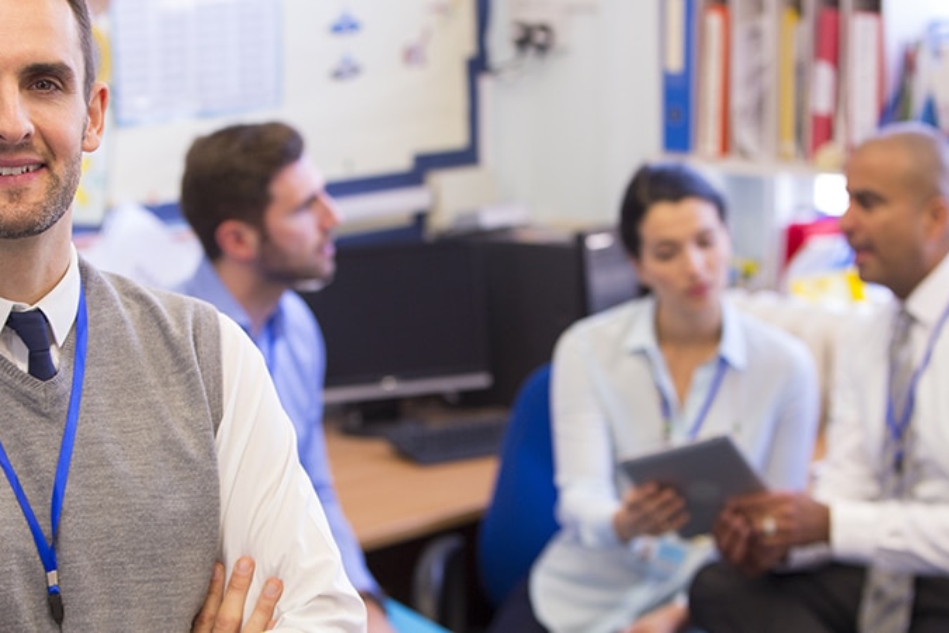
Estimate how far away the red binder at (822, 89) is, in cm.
333.8
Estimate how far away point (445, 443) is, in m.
3.506
